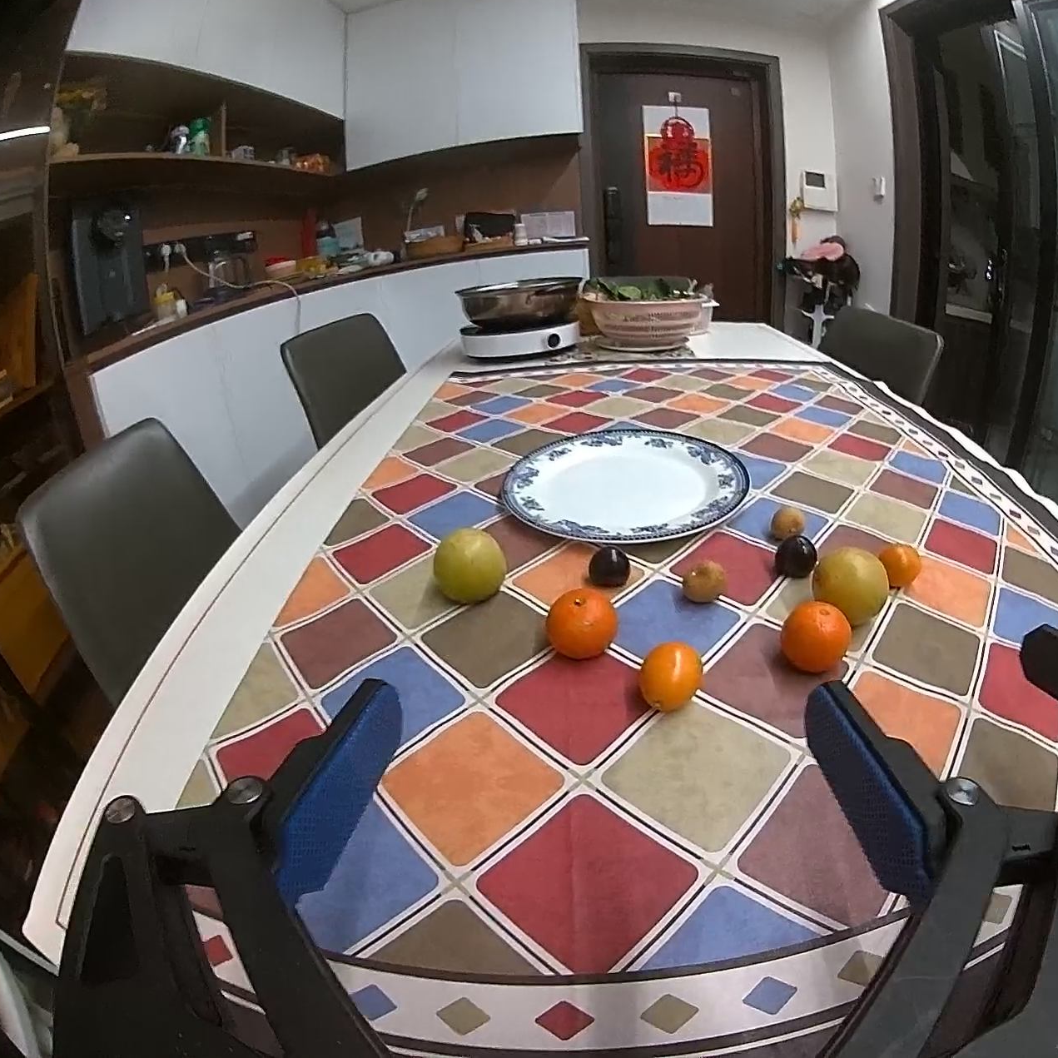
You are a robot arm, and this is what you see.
Does moving the smooth orange at (583, 620) a short way to the left in the image take it farther from the yellow-green fruit at (851, 578)?
=> yes
Which sideways nudge to the smooth orange at (583, 620) is the risky one with the yellow-green fruit at (851, 578) nearby, left or right from the camera's view?
=> right
